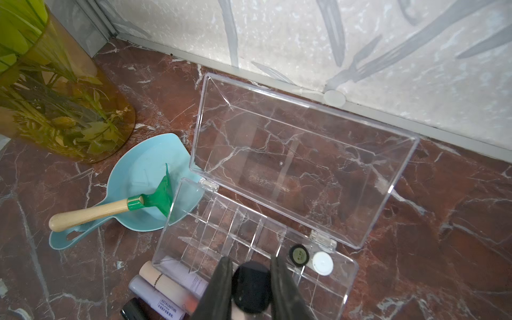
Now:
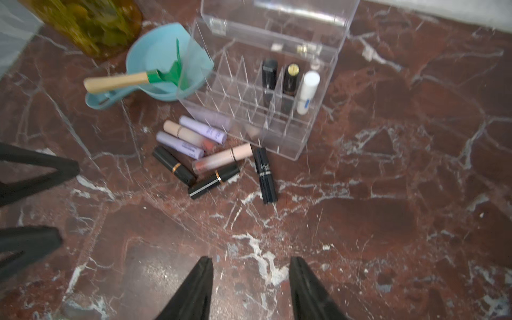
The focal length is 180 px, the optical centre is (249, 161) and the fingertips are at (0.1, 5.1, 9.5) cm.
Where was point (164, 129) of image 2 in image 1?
[140, 274]
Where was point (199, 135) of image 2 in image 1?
[182, 289]
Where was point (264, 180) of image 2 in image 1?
out of view
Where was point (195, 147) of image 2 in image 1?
[175, 309]
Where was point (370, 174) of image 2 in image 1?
out of view
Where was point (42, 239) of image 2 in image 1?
out of view
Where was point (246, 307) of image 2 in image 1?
out of view
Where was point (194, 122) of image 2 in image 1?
[177, 266]
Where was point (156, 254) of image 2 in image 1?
out of view
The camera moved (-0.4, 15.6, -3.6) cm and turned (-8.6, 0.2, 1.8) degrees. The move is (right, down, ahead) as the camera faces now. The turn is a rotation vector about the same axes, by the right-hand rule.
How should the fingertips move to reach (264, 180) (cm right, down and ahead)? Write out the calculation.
Match in image 1: out of view, so can't triangulate
Estimated depth ≈ 25.2 cm
Right of the camera = (x - centre x) * depth / focal length = (264 - 249) * 25.2 / 180 = 2.1 cm
Down from the camera = (y - centre y) * depth / focal length = (180 - 161) * 25.2 / 180 = 2.7 cm
From the fingertips = (right, down, depth) - fingertips = (2.1, 2.7, 25.2) - (0.1, 5.1, 9.5) = (2.0, -2.4, 15.7) cm
Would the fingertips close on that exact spot? no
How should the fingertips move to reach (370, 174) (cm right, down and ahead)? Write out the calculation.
Match in image 1: out of view, so can't triangulate
Estimated depth ≈ 25.5 cm
Right of the camera = (x - centre x) * depth / focal length = (370 - 249) * 25.5 / 180 = 17.1 cm
Down from the camera = (y - centre y) * depth / focal length = (174 - 161) * 25.5 / 180 = 1.8 cm
From the fingertips = (right, down, depth) - fingertips = (17.1, 1.8, 25.5) - (0.1, 5.1, 9.5) = (17.0, -3.3, 16.0) cm
Would the fingertips close on that exact spot? no
